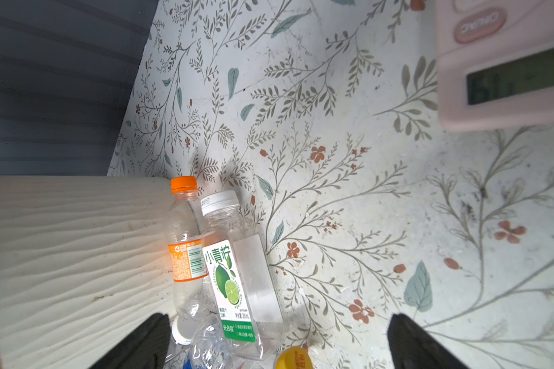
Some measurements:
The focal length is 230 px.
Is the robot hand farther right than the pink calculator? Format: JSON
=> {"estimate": false}
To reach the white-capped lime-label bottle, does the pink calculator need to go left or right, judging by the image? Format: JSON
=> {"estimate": "left"}
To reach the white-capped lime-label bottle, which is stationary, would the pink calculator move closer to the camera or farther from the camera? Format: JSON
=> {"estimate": "farther"}
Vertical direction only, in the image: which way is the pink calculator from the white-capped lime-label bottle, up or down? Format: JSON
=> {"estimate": "up"}
